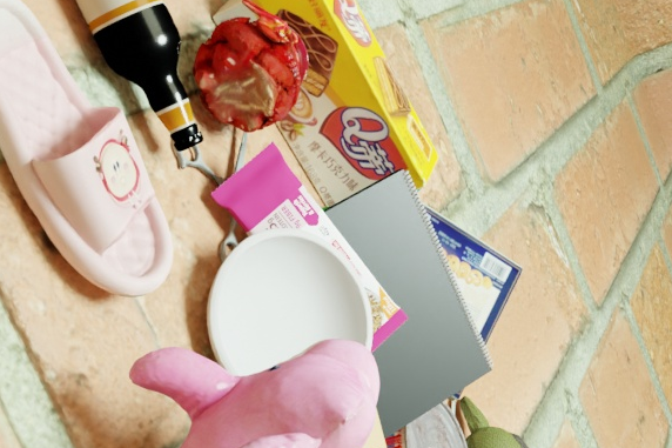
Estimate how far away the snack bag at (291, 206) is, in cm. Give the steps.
Opposite edges: (240, 167), (385, 341)
Real size: about 19.1 cm
Size in pixels = sqrt((385 - 240)^2 + (341 - 167)^2) = 226 px
Focal length: about 1080 px
Distance from the camera = focal length * real size / size in pixels = 1080 * 19.1 / 226 = 91.3 cm
